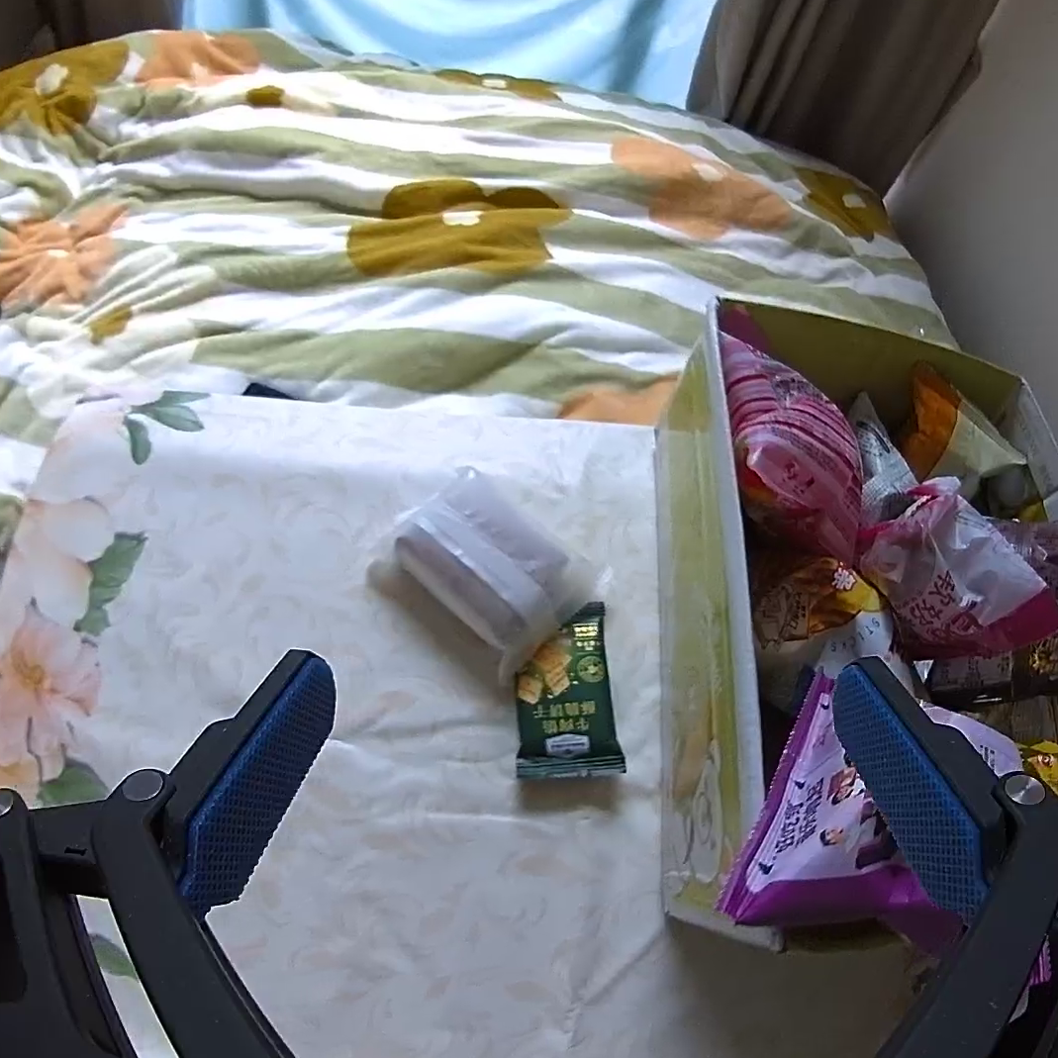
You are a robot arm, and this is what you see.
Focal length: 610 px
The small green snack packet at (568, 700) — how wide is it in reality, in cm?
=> Approximately 4.8 centimeters.
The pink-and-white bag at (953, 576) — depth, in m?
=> Roughly 0.242 meters from the viewpoint.
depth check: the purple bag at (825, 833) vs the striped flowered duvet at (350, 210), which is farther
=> The striped flowered duvet is the farther one.
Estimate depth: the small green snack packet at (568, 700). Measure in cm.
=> Depth: 29.6 centimeters.
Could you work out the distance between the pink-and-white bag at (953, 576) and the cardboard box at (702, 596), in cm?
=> About 11.9 centimeters.
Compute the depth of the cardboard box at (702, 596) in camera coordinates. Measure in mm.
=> Roughly 265 millimeters from the viewpoint.
